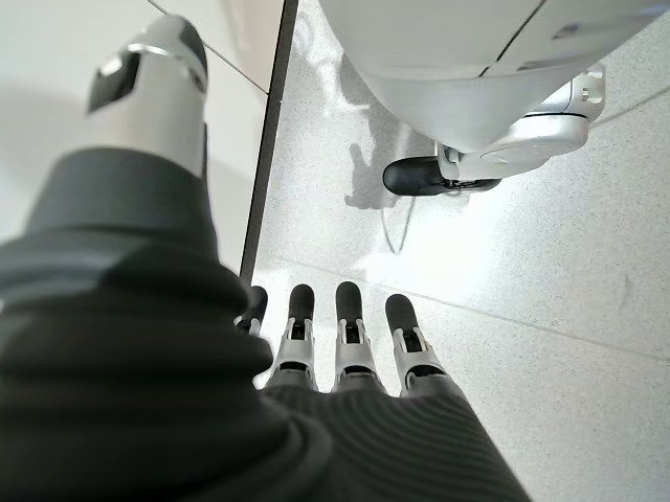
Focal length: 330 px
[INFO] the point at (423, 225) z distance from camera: 23.8 inches
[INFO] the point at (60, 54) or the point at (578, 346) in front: the point at (60, 54)
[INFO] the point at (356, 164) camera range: 24.8 inches
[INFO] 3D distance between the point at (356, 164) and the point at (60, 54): 17.9 inches
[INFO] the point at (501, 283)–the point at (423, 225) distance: 6.4 inches
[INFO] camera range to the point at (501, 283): 22.8 inches
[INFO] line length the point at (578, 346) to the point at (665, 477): 9.8 inches
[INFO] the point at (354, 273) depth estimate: 25.2 inches
